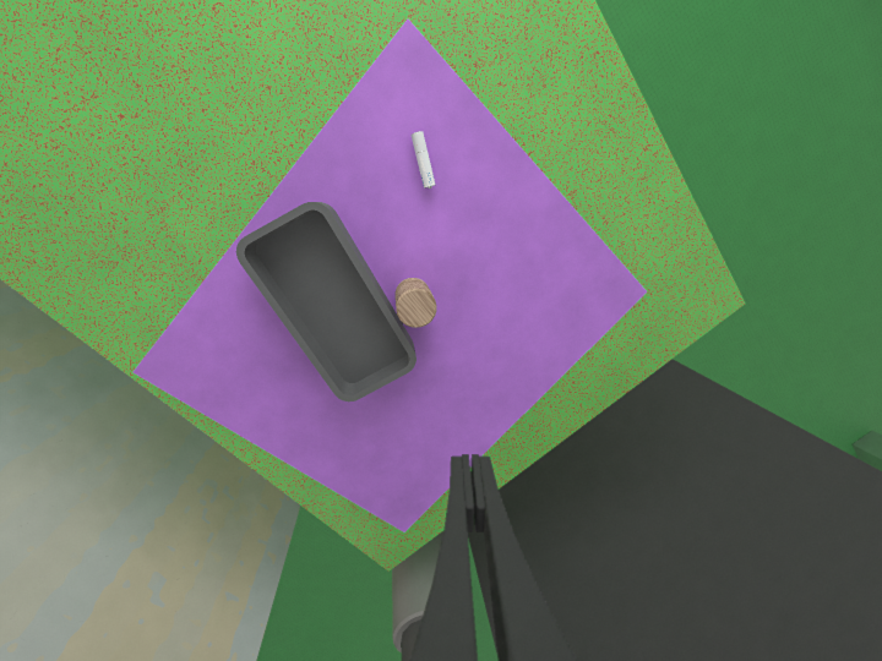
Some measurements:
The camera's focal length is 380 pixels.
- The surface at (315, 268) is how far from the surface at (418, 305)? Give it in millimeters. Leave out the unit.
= 104
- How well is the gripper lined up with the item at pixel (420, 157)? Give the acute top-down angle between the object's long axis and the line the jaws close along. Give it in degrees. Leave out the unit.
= 76
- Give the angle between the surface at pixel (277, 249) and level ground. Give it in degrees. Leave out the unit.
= 0
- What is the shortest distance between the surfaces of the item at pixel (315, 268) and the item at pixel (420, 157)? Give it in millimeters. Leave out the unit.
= 78
